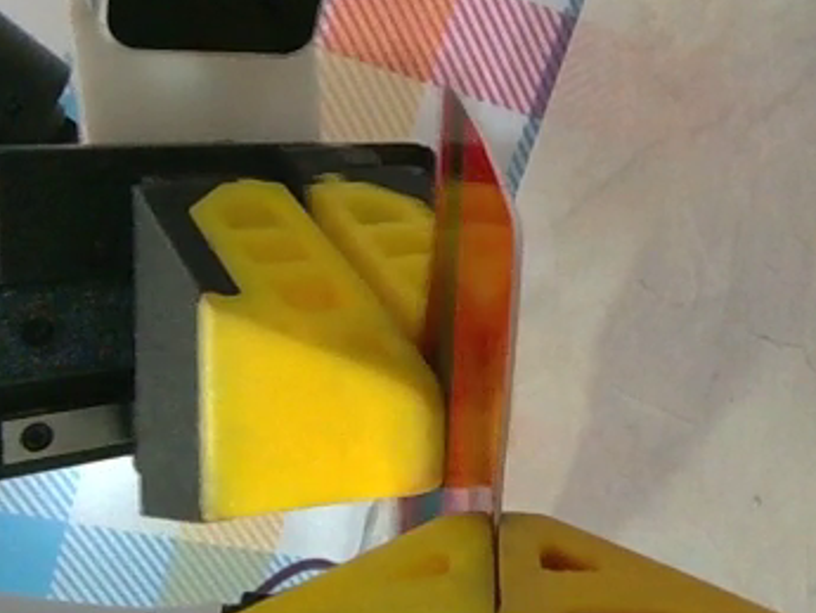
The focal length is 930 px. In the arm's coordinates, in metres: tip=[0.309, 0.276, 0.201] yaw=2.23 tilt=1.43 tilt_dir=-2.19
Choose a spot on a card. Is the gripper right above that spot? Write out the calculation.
Card: pixel (486, 332)
Spot straight below the gripper: right of the image
Gap right in the image ~ 0.009 m, after correcting for the viewing angle (in raw pixels, the point is left of the landing spot)
Gap up in the image ~ 0.022 m
Image right, in the arm's axes = (cos(yaw), sin(yaw)) = (cos(2.23), sin(2.23)) = (-0.612, 0.790)
Image up, in the arm's axes = (-sin(yaw), cos(yaw)) = (-0.790, -0.612)
Move = gap right * image right + gap up * image up = 0.009 * (-0.612, 0.790) + 0.022 * (-0.790, -0.612) = (-0.023, -0.006) m
New position = tip + move = (0.309, 0.276) + (-0.023, -0.006) = (0.286, 0.270) m
Length of the move = sqrt((-0.023)**2 + (-0.006)**2) = 0.024 m
Lined up (within 0.02 m)? 0.024 >= 0.02, so no
